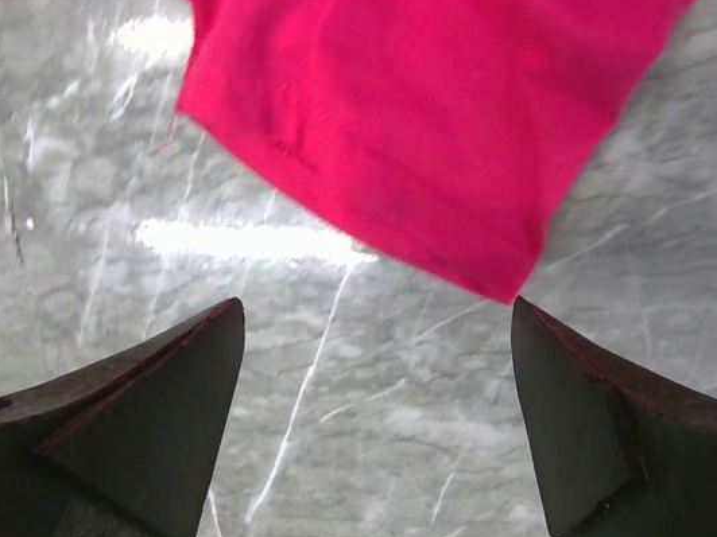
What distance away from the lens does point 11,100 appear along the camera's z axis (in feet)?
0.728

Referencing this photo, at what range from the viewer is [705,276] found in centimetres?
18.4

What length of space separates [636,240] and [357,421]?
0.138 meters

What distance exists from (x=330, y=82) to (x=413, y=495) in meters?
0.183

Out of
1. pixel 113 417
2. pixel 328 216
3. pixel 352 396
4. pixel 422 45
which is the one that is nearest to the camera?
pixel 113 417

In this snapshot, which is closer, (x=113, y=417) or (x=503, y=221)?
(x=113, y=417)

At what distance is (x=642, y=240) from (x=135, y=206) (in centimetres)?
20.0

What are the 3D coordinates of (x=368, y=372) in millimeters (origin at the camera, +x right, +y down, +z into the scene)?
(5, 44, 228)

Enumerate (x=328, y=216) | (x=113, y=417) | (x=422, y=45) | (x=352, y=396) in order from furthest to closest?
(x=352, y=396)
(x=328, y=216)
(x=422, y=45)
(x=113, y=417)

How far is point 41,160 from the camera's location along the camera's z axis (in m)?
0.229

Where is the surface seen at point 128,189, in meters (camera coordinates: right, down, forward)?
(-0.095, -0.033, 0.224)

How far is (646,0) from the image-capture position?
0.157 metres

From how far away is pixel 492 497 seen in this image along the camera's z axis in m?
0.235

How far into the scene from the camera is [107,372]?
96 millimetres

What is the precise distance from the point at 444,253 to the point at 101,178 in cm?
14.5

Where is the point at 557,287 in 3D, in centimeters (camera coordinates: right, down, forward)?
(7.6, 0.7, 19.8)

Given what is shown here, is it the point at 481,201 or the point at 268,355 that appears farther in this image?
the point at 268,355

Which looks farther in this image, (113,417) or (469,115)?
(469,115)

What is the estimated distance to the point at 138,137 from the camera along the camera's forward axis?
0.215m

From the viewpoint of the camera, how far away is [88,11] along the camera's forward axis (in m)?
0.202

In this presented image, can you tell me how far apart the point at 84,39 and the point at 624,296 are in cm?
22.9

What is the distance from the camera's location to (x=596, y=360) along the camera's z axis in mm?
97

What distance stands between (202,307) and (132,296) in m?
0.034
